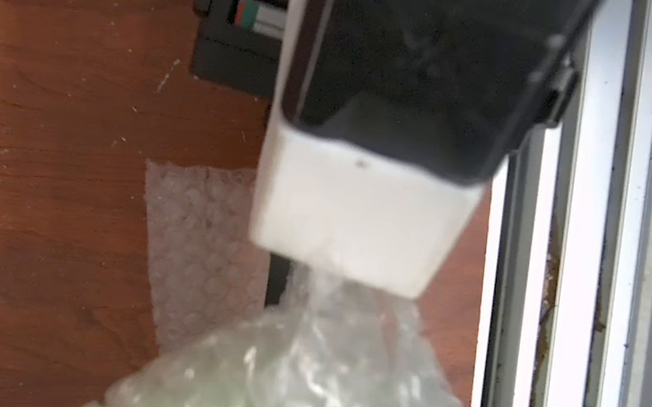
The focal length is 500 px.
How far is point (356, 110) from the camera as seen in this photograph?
0.07 meters

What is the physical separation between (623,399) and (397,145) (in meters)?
0.29

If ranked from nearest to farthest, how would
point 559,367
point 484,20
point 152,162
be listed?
point 484,20, point 152,162, point 559,367

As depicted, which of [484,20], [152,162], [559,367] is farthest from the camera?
[559,367]

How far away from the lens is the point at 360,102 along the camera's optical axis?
7.0cm

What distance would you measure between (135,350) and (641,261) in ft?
0.89

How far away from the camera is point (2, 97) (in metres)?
0.23

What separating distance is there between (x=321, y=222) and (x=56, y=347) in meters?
0.21

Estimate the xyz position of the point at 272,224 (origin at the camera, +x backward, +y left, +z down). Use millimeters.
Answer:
(-80, 9, 3)

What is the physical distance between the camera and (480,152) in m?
0.07

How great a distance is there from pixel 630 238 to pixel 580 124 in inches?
2.49

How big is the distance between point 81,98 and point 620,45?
0.919 feet

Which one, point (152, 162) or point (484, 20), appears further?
point (152, 162)

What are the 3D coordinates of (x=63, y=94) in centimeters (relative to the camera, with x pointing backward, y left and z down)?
(-24.0, 13.0, -5.0)

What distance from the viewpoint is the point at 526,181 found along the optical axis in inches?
11.78

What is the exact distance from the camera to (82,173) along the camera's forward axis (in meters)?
0.24

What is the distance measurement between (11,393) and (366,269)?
22.7 centimetres

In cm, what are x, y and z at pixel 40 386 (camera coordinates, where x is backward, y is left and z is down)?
(-22.3, 14.4, 8.5)

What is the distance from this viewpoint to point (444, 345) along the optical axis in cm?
27.4

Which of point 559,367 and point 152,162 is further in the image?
point 559,367

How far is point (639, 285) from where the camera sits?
0.987 ft

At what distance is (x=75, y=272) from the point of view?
9.15 inches
